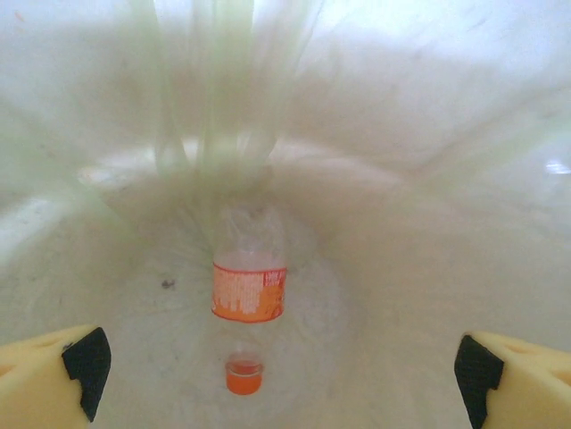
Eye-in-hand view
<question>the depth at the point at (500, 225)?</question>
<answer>0.141 meters</answer>
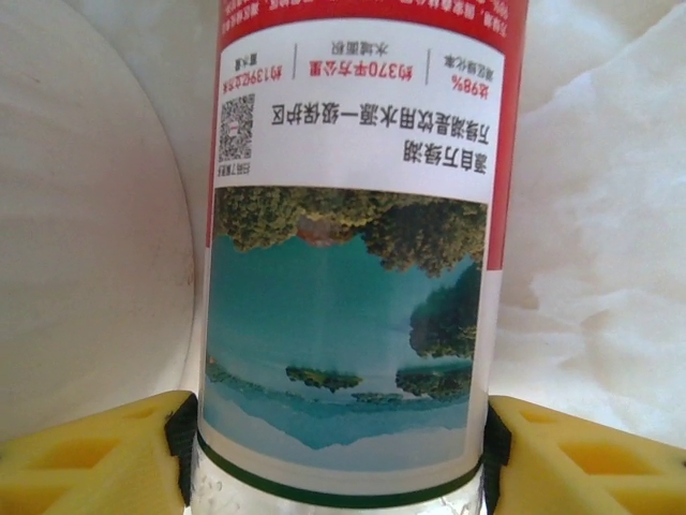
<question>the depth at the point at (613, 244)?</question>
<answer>0.112 meters</answer>
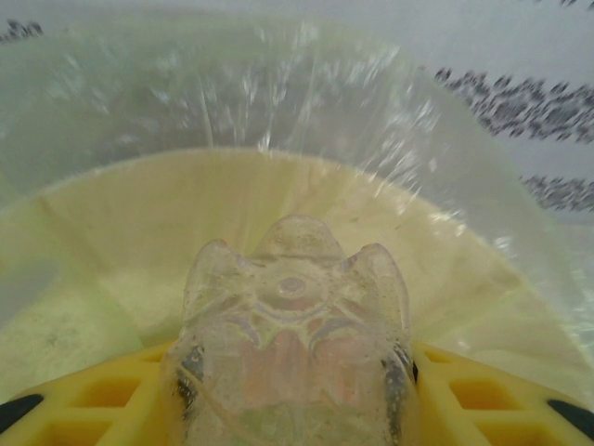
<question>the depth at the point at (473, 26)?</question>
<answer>0.279 meters</answer>
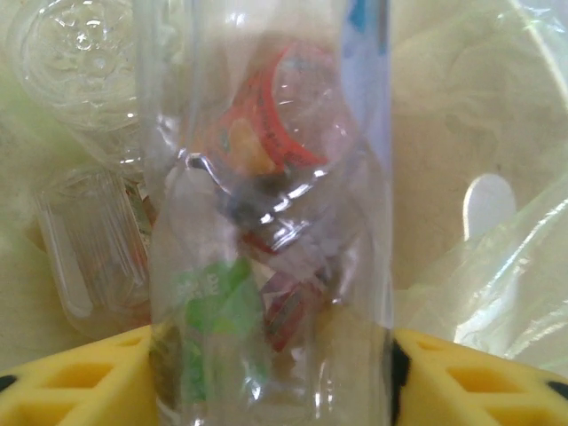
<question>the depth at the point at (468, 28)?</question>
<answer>0.122 meters</answer>
